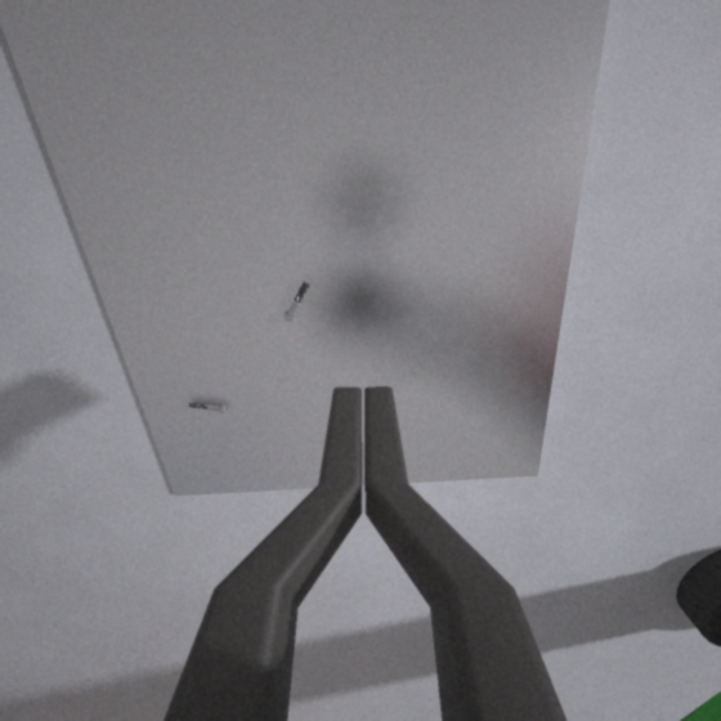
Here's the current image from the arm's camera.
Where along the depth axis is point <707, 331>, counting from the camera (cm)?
18.3 centimetres.

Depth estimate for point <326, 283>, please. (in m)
0.172 metres.

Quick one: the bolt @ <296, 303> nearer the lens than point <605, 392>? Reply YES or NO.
YES.

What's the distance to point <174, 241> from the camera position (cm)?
16.5 centimetres.

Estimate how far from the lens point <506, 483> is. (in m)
0.223 metres.

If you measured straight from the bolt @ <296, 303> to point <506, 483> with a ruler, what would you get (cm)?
17.0 centimetres.

